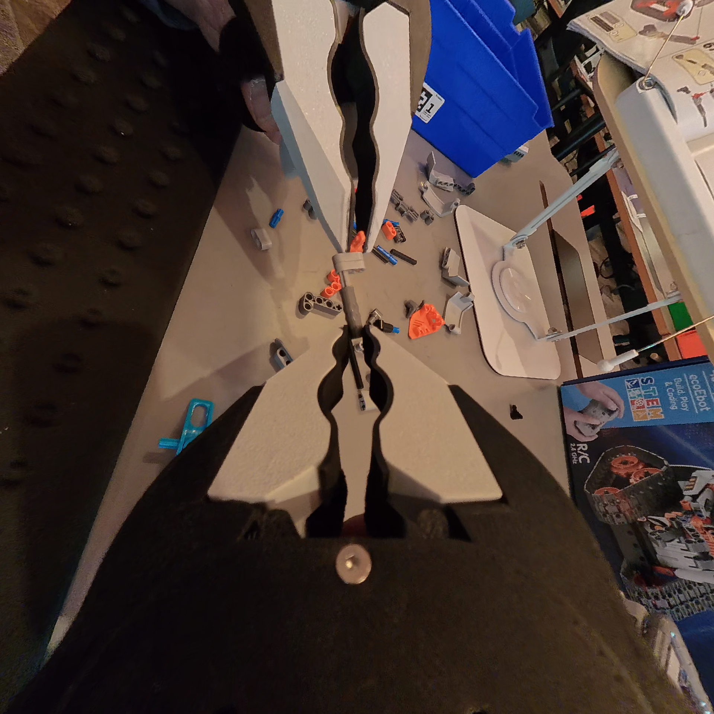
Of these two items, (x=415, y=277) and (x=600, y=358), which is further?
(x=600, y=358)

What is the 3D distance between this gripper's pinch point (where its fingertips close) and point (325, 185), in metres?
0.064

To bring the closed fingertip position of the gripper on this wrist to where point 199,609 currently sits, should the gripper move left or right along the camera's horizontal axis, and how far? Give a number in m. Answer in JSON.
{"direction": "left", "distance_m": 0.024}

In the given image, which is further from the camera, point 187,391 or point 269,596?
point 187,391

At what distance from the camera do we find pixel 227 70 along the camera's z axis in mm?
139

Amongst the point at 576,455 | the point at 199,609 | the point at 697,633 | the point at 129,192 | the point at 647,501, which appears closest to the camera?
the point at 199,609

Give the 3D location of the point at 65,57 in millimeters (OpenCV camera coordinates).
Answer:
(-154, -158, 158)

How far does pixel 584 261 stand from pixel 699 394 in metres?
0.418

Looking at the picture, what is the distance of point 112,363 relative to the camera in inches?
5.29

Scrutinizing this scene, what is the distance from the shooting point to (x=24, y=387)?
0.381 feet

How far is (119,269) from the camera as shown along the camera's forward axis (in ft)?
0.475

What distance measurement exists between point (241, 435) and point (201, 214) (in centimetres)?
16.4

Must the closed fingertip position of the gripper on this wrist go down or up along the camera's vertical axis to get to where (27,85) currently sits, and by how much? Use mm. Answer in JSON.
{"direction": "up", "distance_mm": 117}

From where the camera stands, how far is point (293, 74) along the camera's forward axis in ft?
0.368

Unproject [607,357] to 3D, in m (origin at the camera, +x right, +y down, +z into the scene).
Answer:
(0.440, 0.002, 0.525)

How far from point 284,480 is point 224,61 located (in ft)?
0.598

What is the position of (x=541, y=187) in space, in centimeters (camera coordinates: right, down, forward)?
(36.1, -33.1, 58.6)

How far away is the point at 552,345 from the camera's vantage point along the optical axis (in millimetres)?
412

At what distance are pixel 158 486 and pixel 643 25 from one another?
476mm

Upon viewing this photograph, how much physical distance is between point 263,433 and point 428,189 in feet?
1.163

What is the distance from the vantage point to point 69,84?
15.5 cm

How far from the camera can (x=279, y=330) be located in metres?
0.204

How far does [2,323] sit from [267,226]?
0.152 m

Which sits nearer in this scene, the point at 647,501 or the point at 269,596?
the point at 269,596

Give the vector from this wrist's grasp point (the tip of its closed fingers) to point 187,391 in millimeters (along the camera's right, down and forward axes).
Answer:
(-93, 34, 11)

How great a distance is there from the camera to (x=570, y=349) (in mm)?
451

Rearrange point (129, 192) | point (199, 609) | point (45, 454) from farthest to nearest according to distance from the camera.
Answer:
point (129, 192) → point (45, 454) → point (199, 609)
